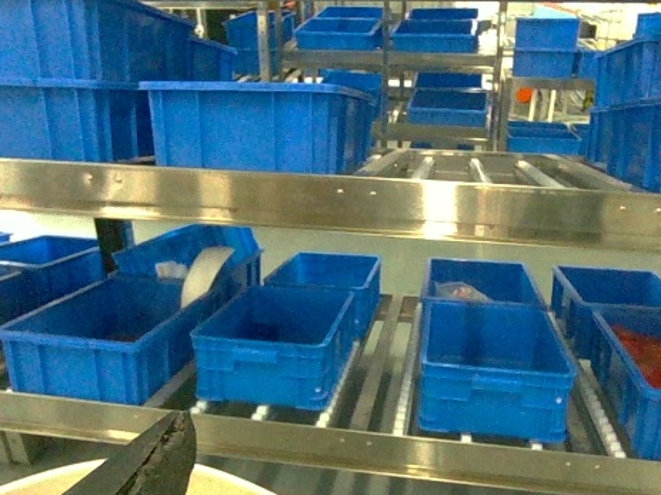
Query: Compute the depth of the point at x=618, y=163 in camera coordinates. Use m.
Result: 1.12 metres.
Query: Give the depth of the point at x=544, y=357 relative to the camera. Use m.
Result: 1.39 metres.
Query: Which one is less deep in the scene, the point at x=10, y=62 or the point at x=448, y=344?
Result: The point at x=10, y=62.
